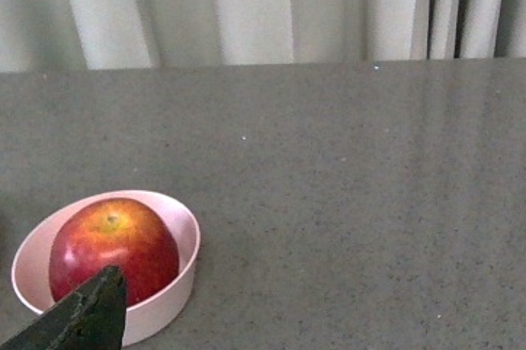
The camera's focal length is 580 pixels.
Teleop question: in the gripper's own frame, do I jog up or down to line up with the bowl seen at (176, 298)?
To aim directly at the bowl seen at (176, 298), the end effector must shift, in its own frame, down.
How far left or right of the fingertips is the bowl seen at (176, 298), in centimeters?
From here, 9.8 centimeters to the left.
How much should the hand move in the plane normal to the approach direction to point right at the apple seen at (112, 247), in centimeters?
Move 13.0 centimeters to the left and 15.1 centimeters down.
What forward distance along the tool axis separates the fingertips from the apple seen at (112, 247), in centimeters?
Approximately 19.2 centimeters.
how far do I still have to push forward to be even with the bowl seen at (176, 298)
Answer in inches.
Estimated 7.7 inches.
